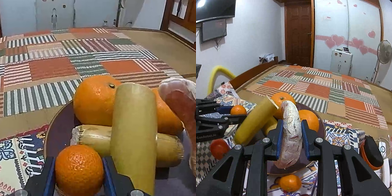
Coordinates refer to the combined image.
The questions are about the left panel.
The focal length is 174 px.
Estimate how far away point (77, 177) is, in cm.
9.8
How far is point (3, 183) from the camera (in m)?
0.161
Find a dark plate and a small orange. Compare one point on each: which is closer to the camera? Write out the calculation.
Dark plate: pixel (56, 130), depth ≈ 18.9 cm
Small orange: pixel (79, 172), depth ≈ 9.9 cm
Depths: 9.9 < 18.9
Closer: small orange
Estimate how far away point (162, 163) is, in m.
0.151
